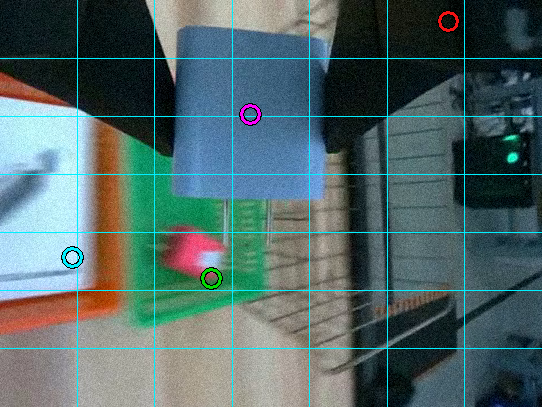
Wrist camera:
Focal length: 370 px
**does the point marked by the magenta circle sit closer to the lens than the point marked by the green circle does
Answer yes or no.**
yes

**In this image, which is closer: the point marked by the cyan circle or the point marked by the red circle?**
the point marked by the red circle

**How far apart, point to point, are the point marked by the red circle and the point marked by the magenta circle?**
about 6.1 cm

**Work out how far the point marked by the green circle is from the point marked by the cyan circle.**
about 10.6 cm

